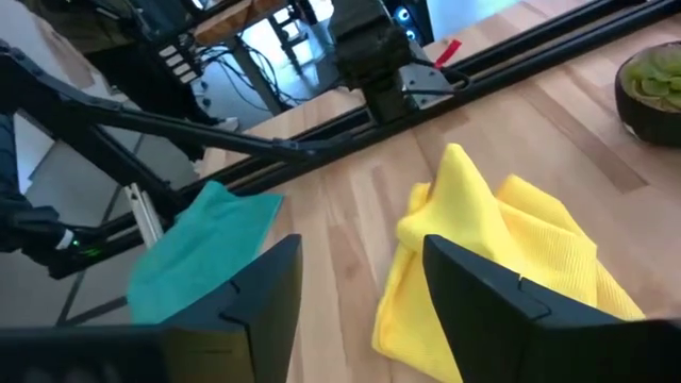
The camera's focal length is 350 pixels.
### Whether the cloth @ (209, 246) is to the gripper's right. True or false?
False

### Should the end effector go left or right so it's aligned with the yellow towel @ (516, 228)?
Right

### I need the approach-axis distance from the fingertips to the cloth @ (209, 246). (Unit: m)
About 0.322 m

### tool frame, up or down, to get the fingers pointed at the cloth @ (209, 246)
Down

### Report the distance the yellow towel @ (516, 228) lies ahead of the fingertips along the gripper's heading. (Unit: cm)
About 16.9 cm

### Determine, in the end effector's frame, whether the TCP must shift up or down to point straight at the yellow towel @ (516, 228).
Down

